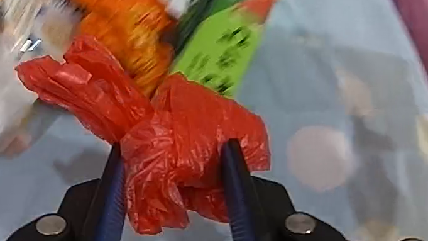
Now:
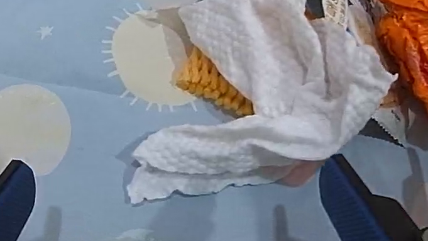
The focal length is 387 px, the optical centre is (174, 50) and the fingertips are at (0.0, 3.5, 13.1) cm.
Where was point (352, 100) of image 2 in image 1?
[12, 92]
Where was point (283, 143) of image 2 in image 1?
out of view
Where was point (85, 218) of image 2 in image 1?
out of view
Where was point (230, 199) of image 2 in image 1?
out of view
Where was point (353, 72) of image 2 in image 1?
[9, 71]
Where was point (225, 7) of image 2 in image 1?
out of view
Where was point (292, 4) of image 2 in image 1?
out of view
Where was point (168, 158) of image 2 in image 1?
out of view
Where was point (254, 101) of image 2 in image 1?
out of view
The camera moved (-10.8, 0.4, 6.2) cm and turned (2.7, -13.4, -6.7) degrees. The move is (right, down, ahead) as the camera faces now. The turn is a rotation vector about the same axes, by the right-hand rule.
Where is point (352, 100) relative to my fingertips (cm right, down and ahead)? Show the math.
Match in image 1: (12, 92)
Lens distortion: too large to triangulate
Estimated depth ≈ 13.6 cm
Right of the camera ≈ 6.8 cm
Down from the camera ≈ 1.9 cm
From the fingertips = (right, down, depth) - fingertips = (6.8, 1.9, 13.6) - (0.0, 3.5, 13.1) = (6.8, -1.6, 0.5) cm
Is that point where the fingertips would close? no
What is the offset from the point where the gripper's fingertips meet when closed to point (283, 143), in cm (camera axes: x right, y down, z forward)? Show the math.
Match in image 1: out of view, so can't triangulate
Estimated depth ≈ 14.3 cm
Right of the camera ≈ 4.2 cm
Down from the camera ≈ 3.6 cm
From the fingertips = (right, down, depth) - fingertips = (4.2, 3.6, 14.3) - (0.0, 3.5, 13.1) = (4.2, 0.1, 1.2) cm
Is that point where the fingertips would close? maybe
